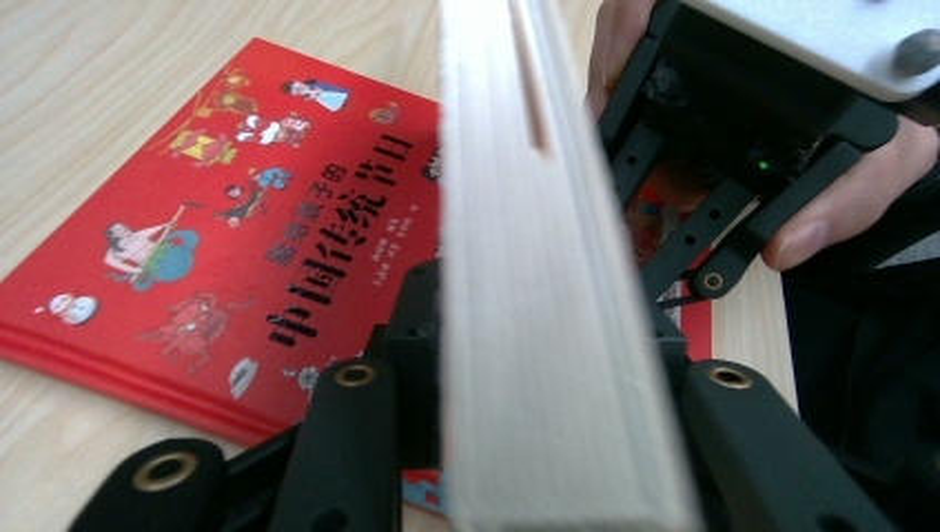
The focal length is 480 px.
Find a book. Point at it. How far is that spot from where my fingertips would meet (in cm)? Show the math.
Where the fingertips would meet: pixel (510, 298), depth ~ 11.4 cm
Book: pixel (209, 282), depth ~ 16.8 cm
Ahead = object depth - fingertip depth = 16.8 - 11.4 = 5.4 cm
Right of the fingertips ~ -10.1 cm
Down from the fingertips ~ -0.2 cm
Straight-line distance = sqrt(ahead**2 + right**2 + down**2) = sqrt(5.4**2 + (-10.1)**2 + (-0.2)**2) = 11.5 cm
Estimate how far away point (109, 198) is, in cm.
17.7
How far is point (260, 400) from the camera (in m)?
0.151
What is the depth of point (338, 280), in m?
0.178
